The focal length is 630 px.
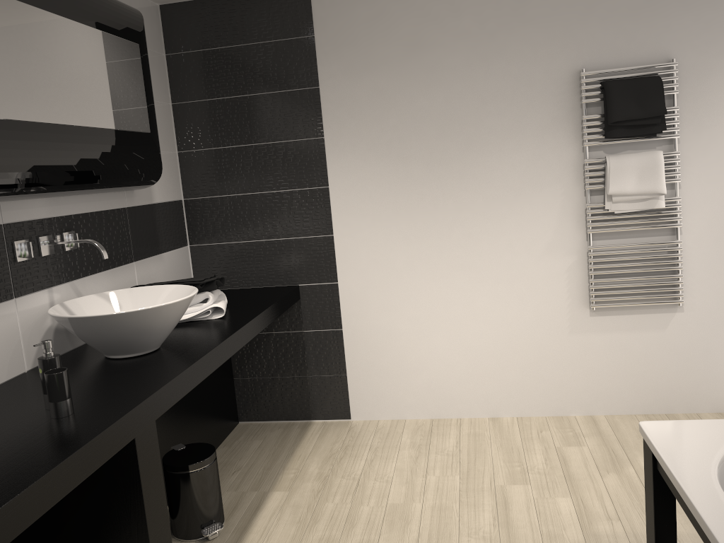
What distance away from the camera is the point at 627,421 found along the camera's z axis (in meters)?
3.41

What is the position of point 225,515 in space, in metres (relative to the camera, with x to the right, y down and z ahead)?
(-0.61, 1.19, 2.82)

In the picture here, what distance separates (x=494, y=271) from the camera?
351 cm

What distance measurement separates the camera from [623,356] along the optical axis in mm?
3463

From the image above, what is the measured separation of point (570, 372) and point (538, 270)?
2.01 ft

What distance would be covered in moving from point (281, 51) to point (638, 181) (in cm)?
205

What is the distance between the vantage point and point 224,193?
3694 millimetres

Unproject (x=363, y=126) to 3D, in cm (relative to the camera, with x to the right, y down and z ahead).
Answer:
(1, -70, 351)

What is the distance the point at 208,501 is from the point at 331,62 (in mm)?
2322

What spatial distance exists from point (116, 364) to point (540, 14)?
8.74 feet

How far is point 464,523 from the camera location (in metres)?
2.59

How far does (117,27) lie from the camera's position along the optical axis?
266 centimetres

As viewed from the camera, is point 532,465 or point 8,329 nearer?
point 8,329

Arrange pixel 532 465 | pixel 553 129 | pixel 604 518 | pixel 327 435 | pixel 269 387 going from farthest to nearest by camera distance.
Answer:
pixel 269 387 > pixel 327 435 > pixel 553 129 > pixel 532 465 > pixel 604 518

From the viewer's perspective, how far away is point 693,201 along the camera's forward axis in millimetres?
3294

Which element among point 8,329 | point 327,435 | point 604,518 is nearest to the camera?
point 8,329

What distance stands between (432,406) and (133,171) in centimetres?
211

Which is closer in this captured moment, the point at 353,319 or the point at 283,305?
the point at 283,305

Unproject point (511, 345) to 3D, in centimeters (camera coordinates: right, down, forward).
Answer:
(85, 54, 355)

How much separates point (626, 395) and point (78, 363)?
280 centimetres

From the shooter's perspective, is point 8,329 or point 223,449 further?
point 223,449

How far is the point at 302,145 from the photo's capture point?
358cm

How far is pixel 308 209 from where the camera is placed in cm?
363
